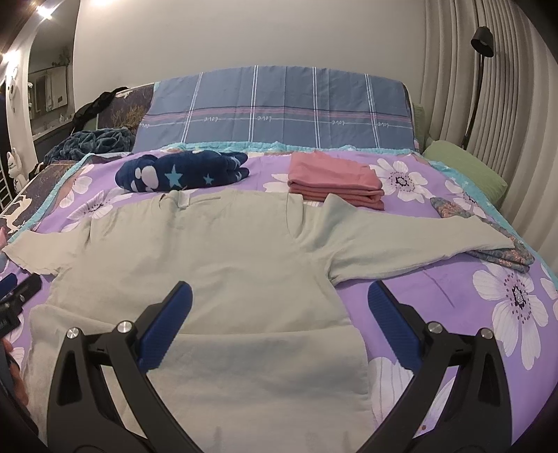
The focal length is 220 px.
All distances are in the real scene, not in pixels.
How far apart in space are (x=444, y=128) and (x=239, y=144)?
49.78 inches

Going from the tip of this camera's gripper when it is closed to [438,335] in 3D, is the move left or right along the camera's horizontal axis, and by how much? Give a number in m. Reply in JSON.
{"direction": "right", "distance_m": 0.058}

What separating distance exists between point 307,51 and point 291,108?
468mm

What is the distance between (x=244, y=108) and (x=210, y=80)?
0.942 feet

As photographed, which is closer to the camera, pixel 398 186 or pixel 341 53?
pixel 398 186

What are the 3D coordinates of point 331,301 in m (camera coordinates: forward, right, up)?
(0.218, 0.057, -0.088)

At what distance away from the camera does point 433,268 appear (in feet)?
0.80

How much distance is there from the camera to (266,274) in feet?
0.86

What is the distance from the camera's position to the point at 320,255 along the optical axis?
28.1 cm

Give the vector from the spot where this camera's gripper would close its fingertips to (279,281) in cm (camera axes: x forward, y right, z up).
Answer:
(12.2, -0.2, -3.6)

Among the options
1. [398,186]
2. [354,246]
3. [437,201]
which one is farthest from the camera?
[398,186]

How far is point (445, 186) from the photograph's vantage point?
569mm

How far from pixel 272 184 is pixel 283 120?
2.014 ft

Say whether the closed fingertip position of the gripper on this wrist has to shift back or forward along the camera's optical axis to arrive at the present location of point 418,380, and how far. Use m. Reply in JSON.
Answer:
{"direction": "back", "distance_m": 0.089}

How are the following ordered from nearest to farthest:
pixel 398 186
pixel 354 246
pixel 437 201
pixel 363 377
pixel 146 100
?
pixel 363 377
pixel 354 246
pixel 437 201
pixel 398 186
pixel 146 100

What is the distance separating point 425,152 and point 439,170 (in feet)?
1.22

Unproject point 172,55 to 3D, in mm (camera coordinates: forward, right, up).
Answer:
(894, -662, 1027)

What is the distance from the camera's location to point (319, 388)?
147 millimetres

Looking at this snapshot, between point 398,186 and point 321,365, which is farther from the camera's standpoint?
point 398,186

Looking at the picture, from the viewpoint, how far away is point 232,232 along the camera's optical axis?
0.32 meters

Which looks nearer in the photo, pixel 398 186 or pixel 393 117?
pixel 398 186

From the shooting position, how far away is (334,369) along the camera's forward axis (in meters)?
0.15

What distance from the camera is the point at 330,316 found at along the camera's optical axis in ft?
0.67

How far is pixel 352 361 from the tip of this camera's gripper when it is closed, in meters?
0.11

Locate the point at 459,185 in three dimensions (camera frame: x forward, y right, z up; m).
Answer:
(0.583, 0.674, 0.134)

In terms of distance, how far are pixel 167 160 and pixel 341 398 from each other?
0.56 m

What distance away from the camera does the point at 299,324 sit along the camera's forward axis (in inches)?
7.98
